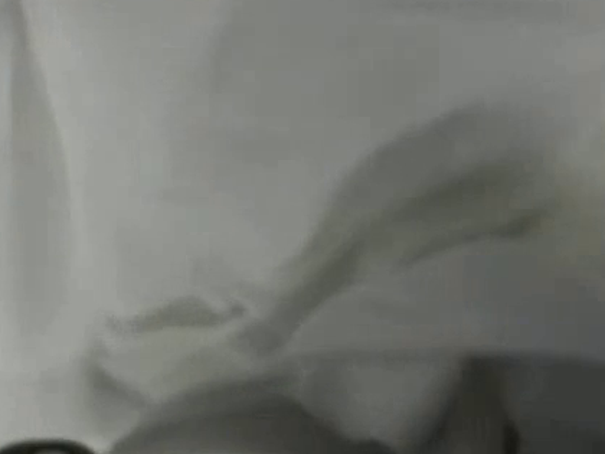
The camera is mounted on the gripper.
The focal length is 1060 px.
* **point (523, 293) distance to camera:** 133 millimetres
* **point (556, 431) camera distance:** 130 millimetres
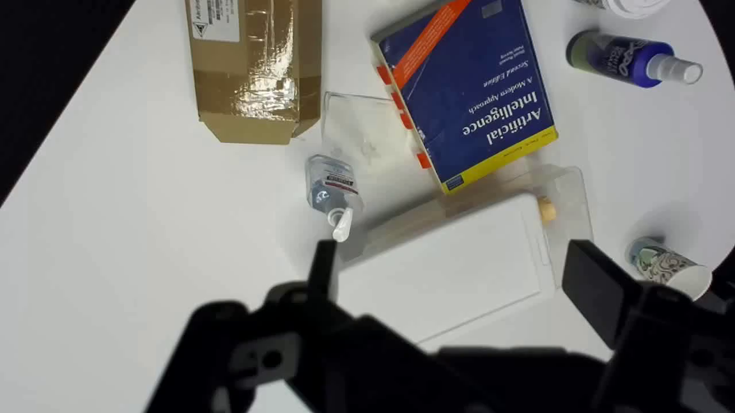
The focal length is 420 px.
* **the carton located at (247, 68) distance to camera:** 480 millimetres
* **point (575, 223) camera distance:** 601 millimetres
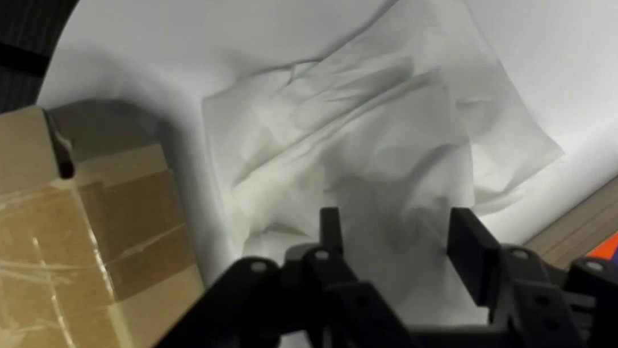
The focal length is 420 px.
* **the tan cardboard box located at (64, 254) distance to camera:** 178 millimetres
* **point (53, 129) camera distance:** 188 millimetres
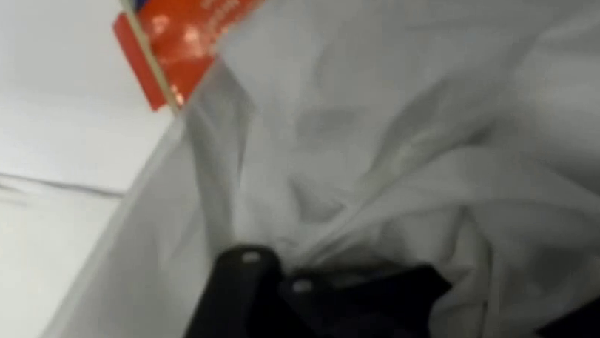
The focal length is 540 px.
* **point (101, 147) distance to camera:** 175 millimetres
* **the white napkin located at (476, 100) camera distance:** 130 millimetres
